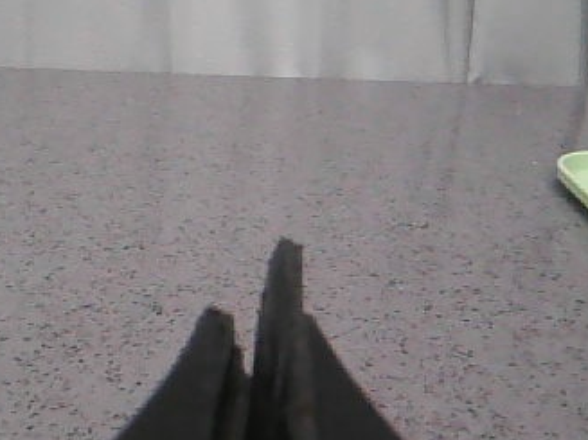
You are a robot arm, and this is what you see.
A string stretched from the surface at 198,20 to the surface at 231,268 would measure 16 in.
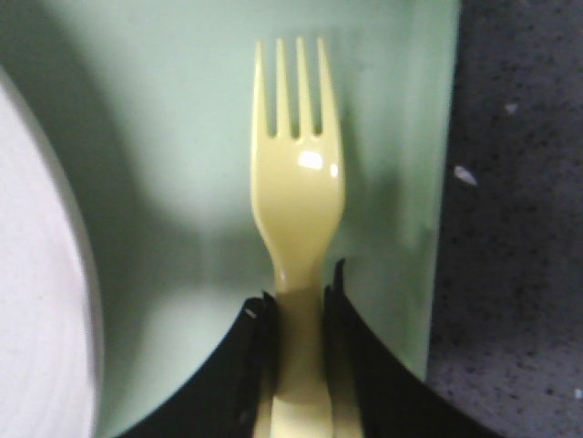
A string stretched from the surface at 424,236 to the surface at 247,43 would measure 3 in.
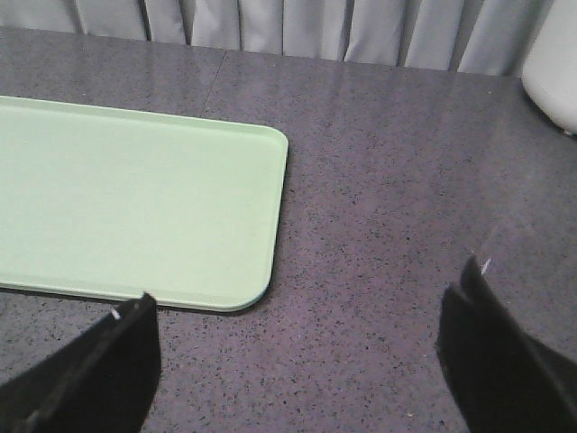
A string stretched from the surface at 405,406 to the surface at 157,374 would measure 9 in.
